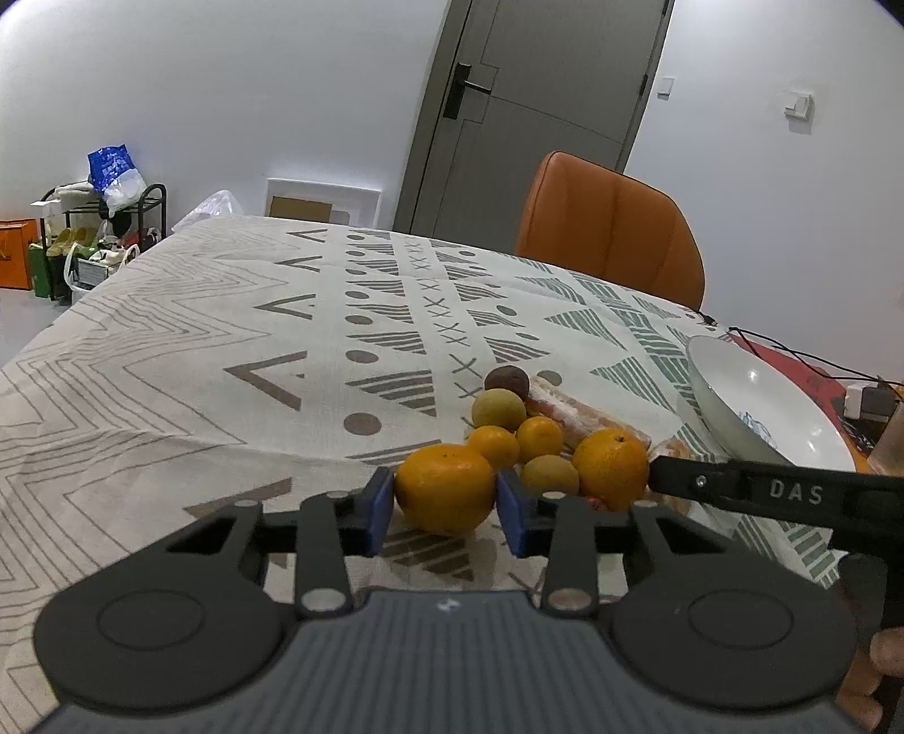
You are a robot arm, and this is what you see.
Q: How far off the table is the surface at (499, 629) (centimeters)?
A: 8.4 centimetres.
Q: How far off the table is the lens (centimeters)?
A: 14.0 centimetres.
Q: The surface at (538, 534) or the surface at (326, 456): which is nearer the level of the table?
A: The surface at (326, 456).
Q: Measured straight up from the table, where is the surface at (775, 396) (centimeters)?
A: 1.6 centimetres.
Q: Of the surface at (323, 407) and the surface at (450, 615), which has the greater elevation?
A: The surface at (450, 615).
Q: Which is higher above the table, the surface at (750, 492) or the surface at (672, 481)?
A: The surface at (750, 492).
